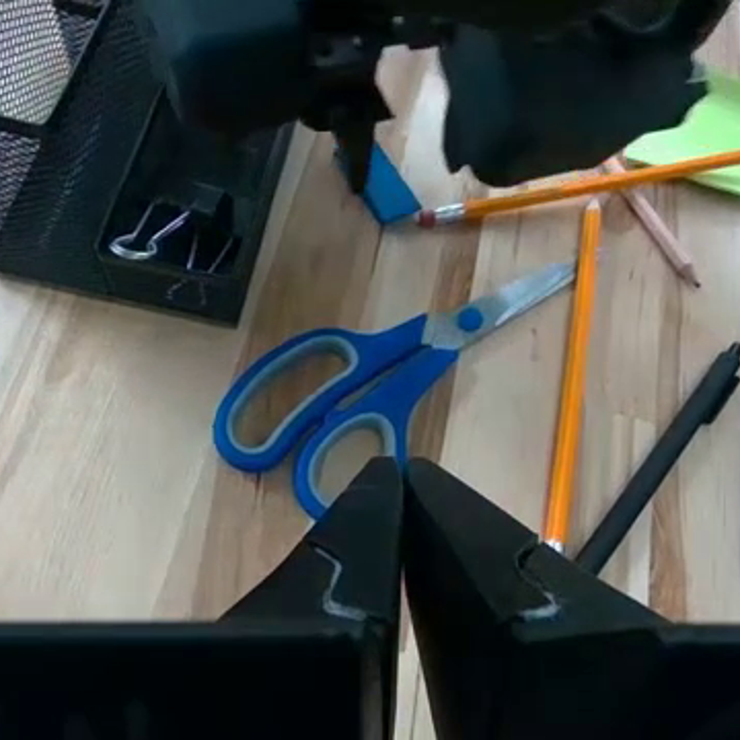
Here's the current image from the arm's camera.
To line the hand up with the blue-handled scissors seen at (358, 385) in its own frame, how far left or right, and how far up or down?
left: 0.8 cm, then down: 3.8 cm

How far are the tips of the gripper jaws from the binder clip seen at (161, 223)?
19.7 cm

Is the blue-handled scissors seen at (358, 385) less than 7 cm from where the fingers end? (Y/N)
N

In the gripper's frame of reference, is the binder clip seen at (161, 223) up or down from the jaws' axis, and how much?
up: 2.2 cm

